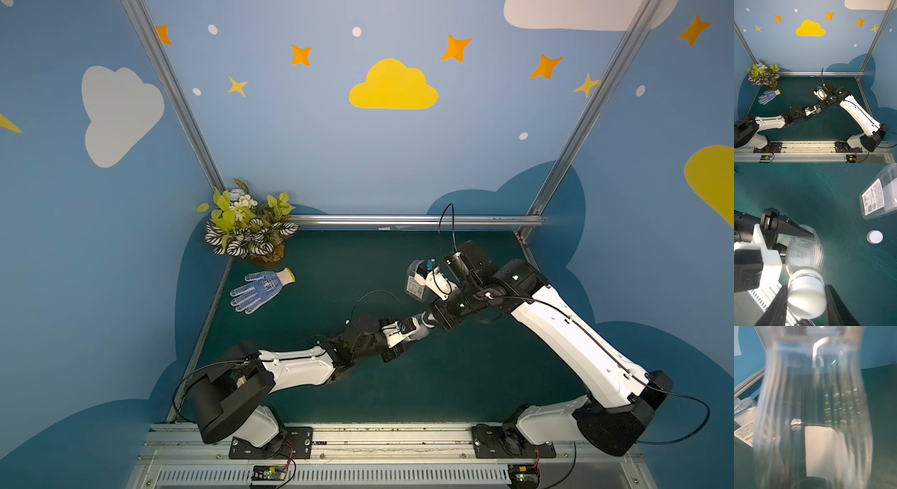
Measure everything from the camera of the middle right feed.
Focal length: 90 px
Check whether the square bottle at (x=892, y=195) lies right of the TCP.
yes
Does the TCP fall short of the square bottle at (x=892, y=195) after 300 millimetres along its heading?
no
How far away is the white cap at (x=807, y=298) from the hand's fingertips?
10 millimetres
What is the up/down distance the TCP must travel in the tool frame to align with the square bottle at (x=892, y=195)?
80 millimetres up
